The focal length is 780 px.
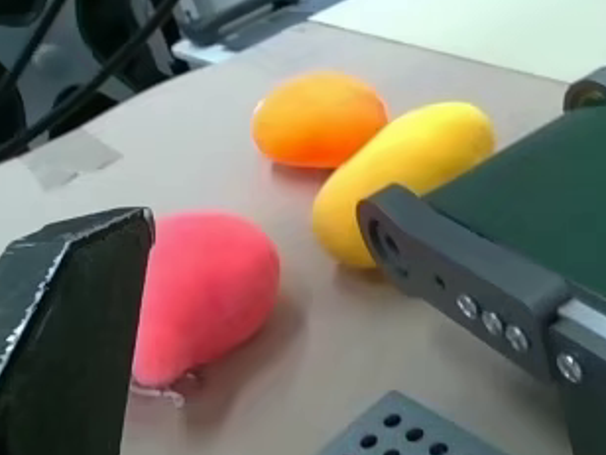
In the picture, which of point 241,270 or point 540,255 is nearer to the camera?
point 540,255

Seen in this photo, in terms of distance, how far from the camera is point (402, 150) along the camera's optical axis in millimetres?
343

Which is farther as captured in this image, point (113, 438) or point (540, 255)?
point (540, 255)

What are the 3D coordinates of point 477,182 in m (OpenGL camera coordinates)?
(0.059, 0.016, -0.262)

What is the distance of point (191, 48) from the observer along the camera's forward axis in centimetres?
117.7

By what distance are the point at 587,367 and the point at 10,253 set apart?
0.147 meters

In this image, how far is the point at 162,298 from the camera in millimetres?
298

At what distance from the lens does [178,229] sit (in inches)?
13.26

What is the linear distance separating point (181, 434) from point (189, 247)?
0.242 feet

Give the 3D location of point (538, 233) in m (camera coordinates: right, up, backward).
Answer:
(0.068, -0.002, -0.224)

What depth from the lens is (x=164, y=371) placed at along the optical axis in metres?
0.284

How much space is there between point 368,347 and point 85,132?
1.388 ft

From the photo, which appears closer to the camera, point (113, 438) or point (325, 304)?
point (113, 438)

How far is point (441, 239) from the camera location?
0.237m

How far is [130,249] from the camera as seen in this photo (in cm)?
9.5

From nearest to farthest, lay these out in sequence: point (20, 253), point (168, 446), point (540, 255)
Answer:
point (20, 253)
point (540, 255)
point (168, 446)

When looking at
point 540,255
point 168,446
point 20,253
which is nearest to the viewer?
point 20,253

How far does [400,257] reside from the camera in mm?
260

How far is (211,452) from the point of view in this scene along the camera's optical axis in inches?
11.32

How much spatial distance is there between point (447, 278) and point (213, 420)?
11.8 cm

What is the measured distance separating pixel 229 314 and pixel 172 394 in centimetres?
4.2

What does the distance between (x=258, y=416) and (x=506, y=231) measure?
0.123 m

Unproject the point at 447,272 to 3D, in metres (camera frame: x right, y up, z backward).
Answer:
(0.043, -0.013, -0.233)
